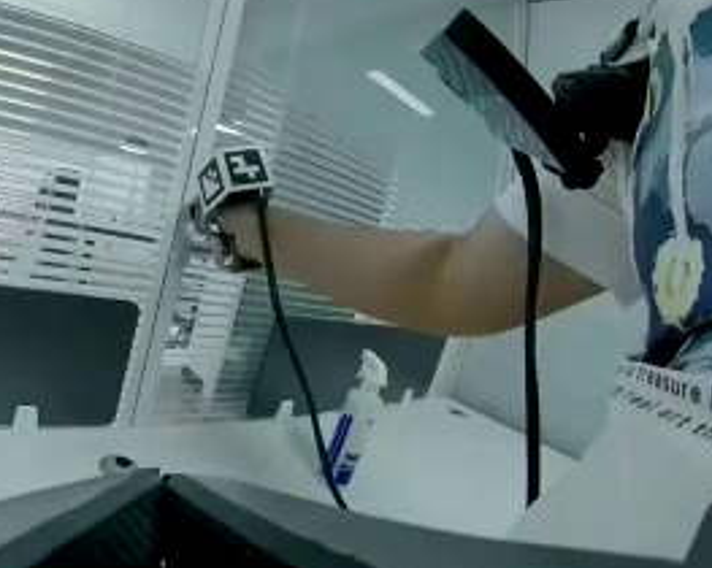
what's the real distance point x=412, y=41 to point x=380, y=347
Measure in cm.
79 centimeters

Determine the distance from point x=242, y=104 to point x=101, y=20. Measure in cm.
28 centimeters

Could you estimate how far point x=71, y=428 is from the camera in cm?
54 centimeters

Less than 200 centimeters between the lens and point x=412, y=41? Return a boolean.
true

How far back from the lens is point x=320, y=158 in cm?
85 centimeters

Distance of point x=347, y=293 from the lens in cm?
45 centimeters

